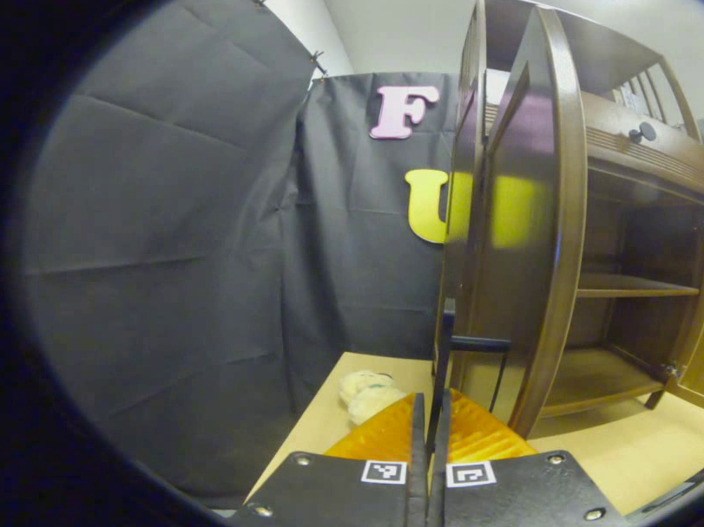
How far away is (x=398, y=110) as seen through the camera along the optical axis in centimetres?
108.4

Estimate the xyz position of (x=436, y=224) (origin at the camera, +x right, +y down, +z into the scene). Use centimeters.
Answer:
(32.2, -17.4, 102.4)

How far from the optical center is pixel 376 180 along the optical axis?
1090 mm

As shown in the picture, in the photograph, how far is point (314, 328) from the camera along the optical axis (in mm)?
1162

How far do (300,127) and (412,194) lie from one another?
2.172 ft

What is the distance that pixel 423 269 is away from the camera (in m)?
1.058

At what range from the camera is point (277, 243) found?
1159 mm

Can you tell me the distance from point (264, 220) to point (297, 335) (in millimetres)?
564

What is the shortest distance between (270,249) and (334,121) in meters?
0.702

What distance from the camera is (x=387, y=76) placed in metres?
1.085

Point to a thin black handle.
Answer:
(471,342)

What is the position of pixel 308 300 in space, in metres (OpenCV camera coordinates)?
(-0.189, 0.175, 1.162)

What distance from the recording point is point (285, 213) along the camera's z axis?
1156 mm

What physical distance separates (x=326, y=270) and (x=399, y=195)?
450mm

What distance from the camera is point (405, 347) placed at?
3.579 feet
